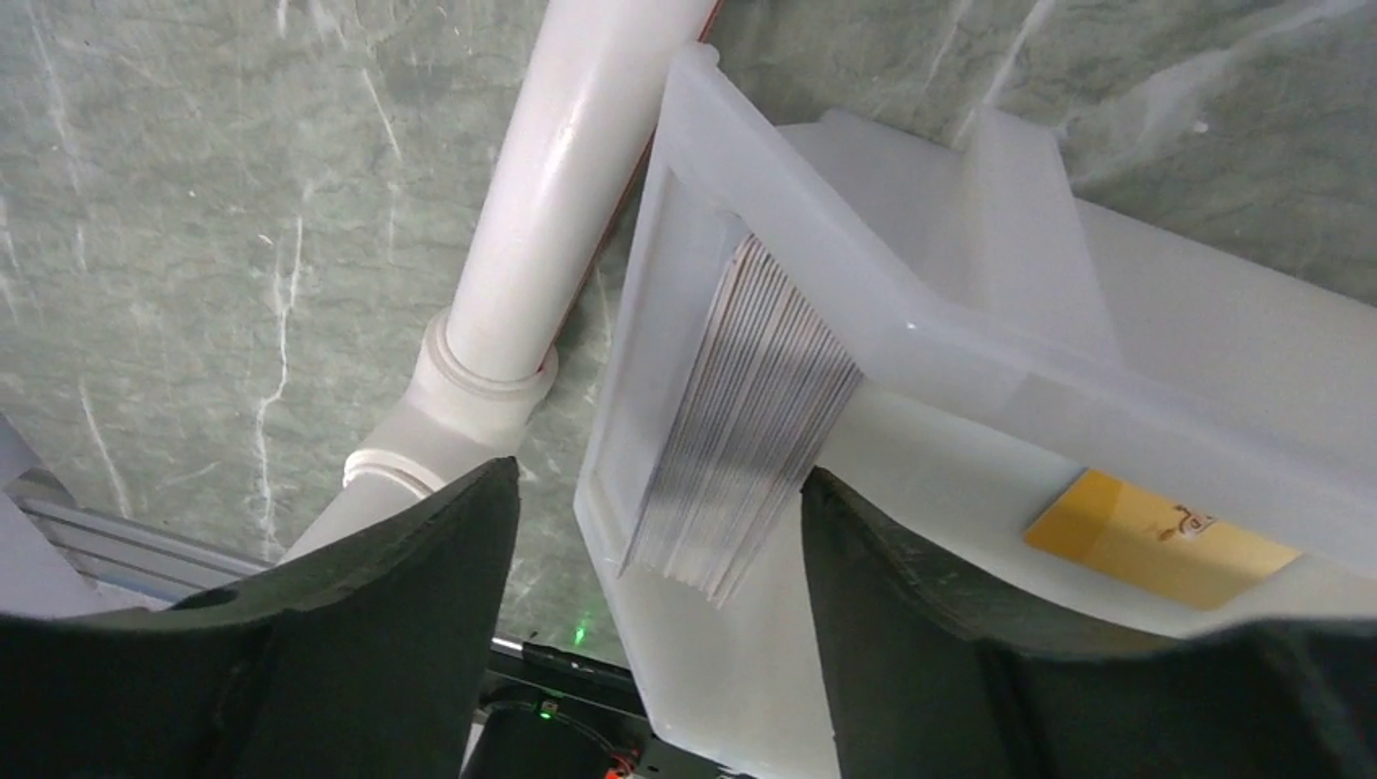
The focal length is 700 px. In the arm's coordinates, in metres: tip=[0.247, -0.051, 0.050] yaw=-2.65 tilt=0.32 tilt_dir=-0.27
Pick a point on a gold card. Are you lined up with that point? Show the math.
Gold card: pixel (1221, 550)
Going straight down, the gripper lands at: (658, 475)
Error right in the picture ≈ 0.121 m
Error up in the picture ≈ -0.013 m
Picture right, in the arm's axes = (cos(yaw), sin(yaw)) = (cos(-2.65), sin(-2.65)) = (-0.882, -0.472)
Picture up, in the arm's axes = (-sin(yaw), cos(yaw)) = (0.472, -0.882)
Move = error right · picture right + error up · picture up = 0.121 · (-0.882, -0.472) + (-0.013) · (0.472, -0.882) = (-0.113, -0.046) m
Target = tip + move = (0.247, -0.051) + (-0.113, -0.046) = (0.134, -0.097) m
Distance to move = √((-0.113)² + (-0.046)²) = 0.122 m
Lined up (within 0.02 m)? 0.122 ≥ 0.02, so no
